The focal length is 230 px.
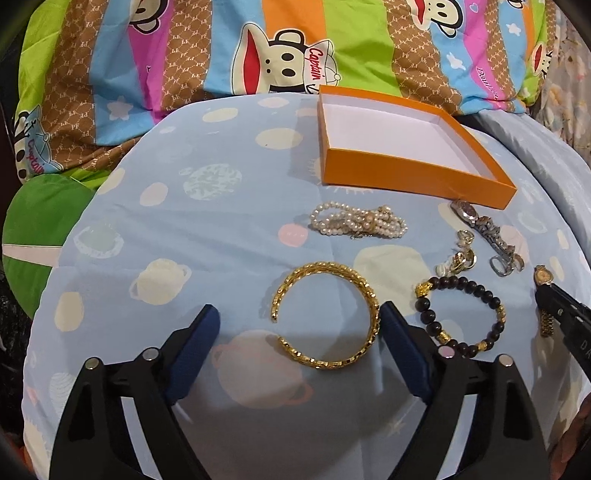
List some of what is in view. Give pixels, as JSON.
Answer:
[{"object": "gold bangle", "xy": [328, 315]}]

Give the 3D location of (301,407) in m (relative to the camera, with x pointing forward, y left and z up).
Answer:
(0.090, -0.003, -0.079)

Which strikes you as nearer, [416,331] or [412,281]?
[416,331]

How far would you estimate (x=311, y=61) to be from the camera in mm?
371

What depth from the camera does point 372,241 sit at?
5.92 inches

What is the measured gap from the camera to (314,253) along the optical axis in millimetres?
145

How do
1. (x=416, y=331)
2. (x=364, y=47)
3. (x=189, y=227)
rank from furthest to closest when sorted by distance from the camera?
(x=364, y=47) > (x=189, y=227) > (x=416, y=331)

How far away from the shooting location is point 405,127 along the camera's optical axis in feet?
0.90

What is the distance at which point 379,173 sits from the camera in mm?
172

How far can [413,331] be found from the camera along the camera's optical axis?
82 millimetres

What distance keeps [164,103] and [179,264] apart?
1.440 ft

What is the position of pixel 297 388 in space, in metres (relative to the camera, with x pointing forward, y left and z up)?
(0.097, -0.001, -0.071)

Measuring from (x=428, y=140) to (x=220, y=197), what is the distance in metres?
0.27

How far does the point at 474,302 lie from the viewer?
11.9 centimetres

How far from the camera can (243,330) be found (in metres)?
0.12

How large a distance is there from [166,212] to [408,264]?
182 millimetres

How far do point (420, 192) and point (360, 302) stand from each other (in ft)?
0.39

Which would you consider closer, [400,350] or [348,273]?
[400,350]
